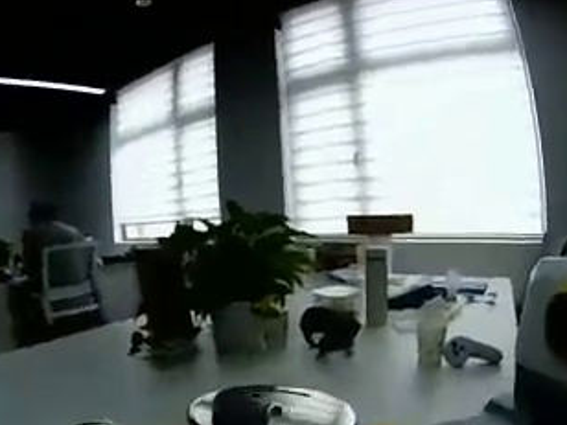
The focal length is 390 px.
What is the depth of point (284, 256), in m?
0.947
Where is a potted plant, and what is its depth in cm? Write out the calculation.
Position in the image: (245, 264)
Endpoints: (226, 218), (281, 343)
Size in pixels = √((281 − 226)² + (343 − 218)²) = 137 px
Actual size ≈ 33.3 cm
Depth = focal length × actual size ÷ size in pixels = 390 × 33.3 ÷ 137 = 94.8 cm
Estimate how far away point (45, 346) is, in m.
0.971
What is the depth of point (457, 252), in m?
2.083
